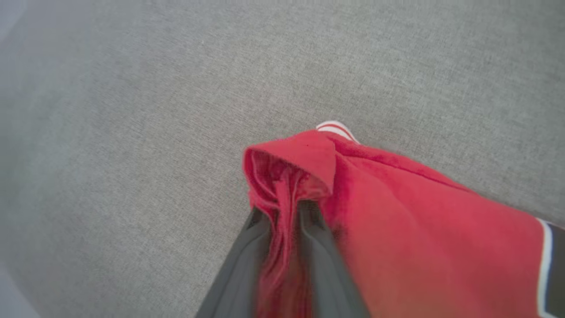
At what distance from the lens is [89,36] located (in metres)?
0.247

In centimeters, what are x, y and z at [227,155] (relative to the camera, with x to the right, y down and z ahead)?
(-3.9, -0.3, 15.7)

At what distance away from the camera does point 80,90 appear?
0.715 feet

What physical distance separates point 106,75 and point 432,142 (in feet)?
0.938

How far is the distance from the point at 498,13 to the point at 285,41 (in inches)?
6.34

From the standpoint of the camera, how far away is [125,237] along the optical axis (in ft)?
0.524

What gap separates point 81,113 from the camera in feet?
0.681

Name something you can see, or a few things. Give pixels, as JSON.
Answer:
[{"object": "garment", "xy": [397, 207]}]

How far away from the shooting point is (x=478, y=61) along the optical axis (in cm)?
14.5

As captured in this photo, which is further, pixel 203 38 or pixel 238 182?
pixel 203 38

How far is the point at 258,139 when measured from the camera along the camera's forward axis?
156mm

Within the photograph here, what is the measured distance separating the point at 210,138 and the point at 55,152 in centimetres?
17.0

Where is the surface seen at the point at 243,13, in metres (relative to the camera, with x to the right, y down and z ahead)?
(-0.035, -0.130, 0.202)

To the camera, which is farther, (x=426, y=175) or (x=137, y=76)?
(x=137, y=76)

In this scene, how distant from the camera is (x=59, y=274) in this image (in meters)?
0.171

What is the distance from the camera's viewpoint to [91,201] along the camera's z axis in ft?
0.579

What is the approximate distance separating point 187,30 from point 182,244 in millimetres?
190

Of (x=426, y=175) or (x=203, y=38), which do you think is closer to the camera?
(x=426, y=175)
